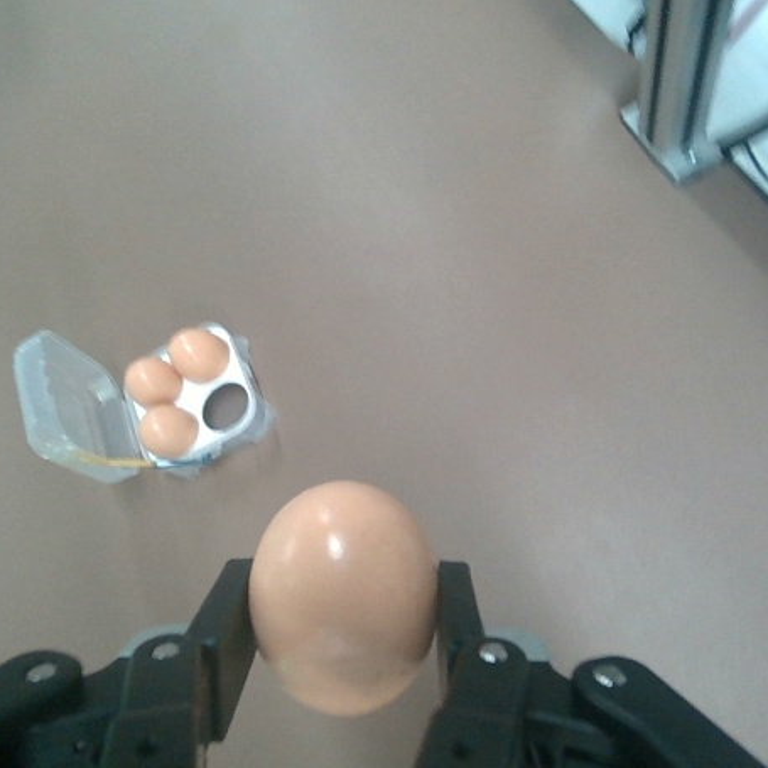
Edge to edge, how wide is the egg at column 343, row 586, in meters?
Width-wise, the egg at column 343, row 586 comes in at 0.04 m.
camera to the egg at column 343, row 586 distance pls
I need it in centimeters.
In this image, the depth of the egg at column 343, row 586 is roughly 13 cm.
